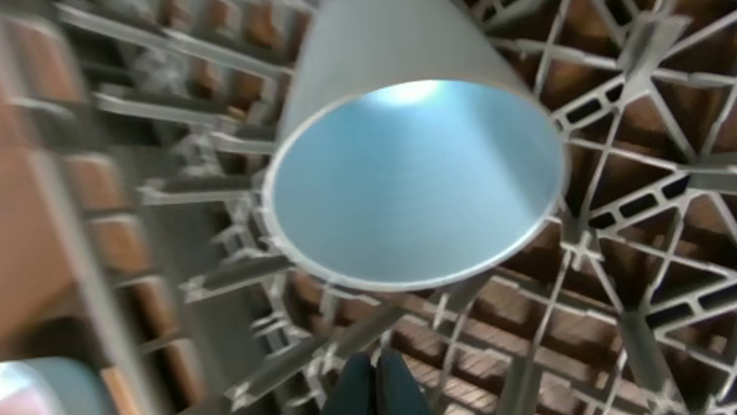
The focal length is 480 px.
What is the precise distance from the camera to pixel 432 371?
10.74 inches

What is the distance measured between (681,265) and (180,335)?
252 millimetres

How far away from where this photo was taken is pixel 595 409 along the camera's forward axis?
0.765 feet

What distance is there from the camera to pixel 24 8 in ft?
0.923

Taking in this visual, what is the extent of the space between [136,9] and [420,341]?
0.947 ft

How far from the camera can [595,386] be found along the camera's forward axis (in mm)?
241

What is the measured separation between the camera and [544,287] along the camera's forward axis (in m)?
0.243

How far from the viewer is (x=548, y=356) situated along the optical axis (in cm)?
24.9

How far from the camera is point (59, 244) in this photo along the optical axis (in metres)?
0.403

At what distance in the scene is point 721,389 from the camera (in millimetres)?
200

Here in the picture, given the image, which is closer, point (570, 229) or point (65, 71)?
point (570, 229)

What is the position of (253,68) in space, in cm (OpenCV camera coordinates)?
(-6.4, -7.7, 26.7)

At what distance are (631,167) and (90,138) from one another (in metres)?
0.289

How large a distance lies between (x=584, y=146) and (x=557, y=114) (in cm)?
2.0

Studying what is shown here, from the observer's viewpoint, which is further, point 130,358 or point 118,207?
point 118,207

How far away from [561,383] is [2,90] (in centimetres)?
49.8

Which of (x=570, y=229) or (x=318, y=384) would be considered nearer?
(x=570, y=229)

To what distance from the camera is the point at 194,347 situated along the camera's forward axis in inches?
10.38

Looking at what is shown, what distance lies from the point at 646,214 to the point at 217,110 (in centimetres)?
24.4

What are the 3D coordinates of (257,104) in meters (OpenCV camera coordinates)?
(-0.066, -0.062, 0.286)

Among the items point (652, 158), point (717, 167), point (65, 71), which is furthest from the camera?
point (65, 71)

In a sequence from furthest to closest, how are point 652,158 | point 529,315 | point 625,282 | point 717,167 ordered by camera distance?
point 529,315
point 625,282
point 652,158
point 717,167

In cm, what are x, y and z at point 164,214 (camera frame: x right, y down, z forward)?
(-12.5, 0.5, 29.1)
